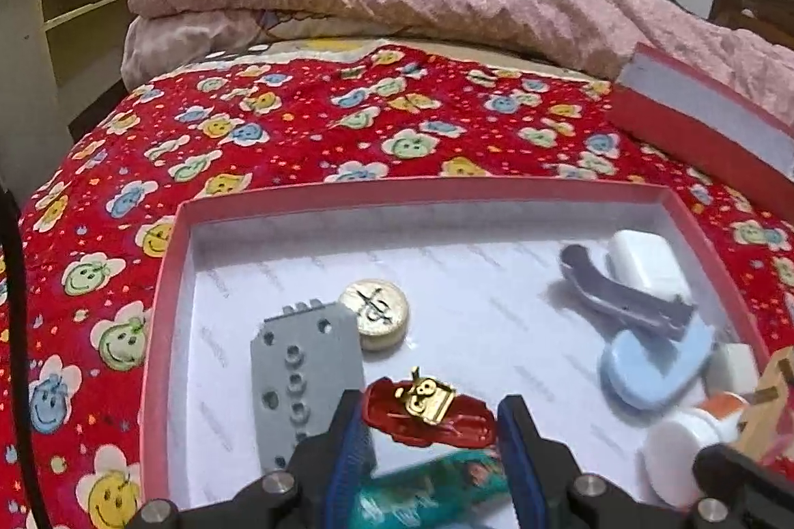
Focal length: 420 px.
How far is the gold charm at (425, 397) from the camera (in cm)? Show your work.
Real size: about 1.2 cm
Edges: (407, 388), (447, 409)
Size in pixels = sqrt((447 - 407)^2 + (409 - 388)^2) = 45 px
Depth = focal length * real size / size in pixels = 420 * 1.2 / 45 = 11.2 cm
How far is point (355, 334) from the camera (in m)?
0.145
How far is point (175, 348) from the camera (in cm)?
14.4
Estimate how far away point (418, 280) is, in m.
0.197
